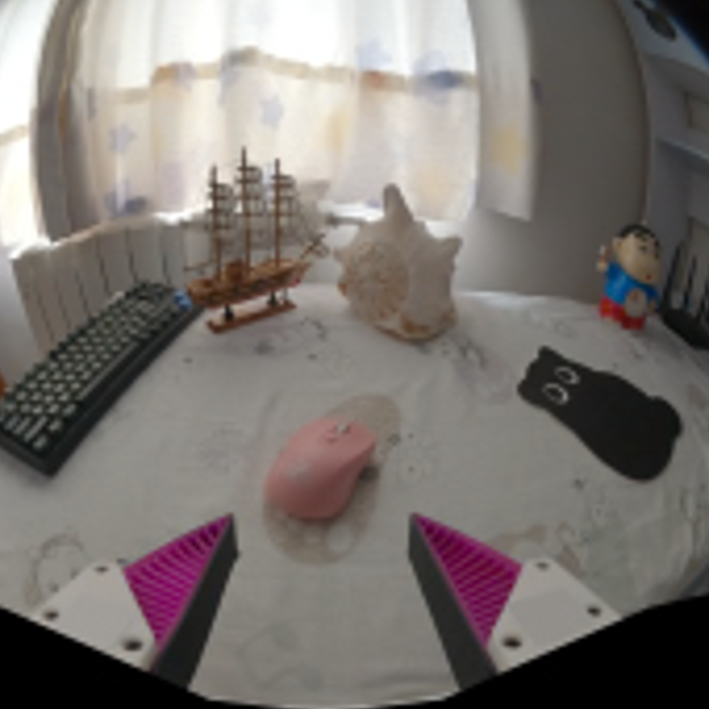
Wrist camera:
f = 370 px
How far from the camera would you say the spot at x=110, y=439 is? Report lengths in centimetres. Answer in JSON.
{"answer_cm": 29.1}

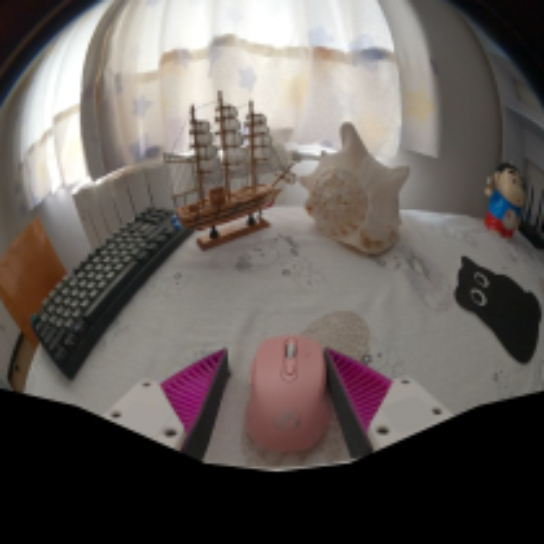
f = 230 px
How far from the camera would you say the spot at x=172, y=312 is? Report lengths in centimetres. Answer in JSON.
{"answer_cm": 25.5}

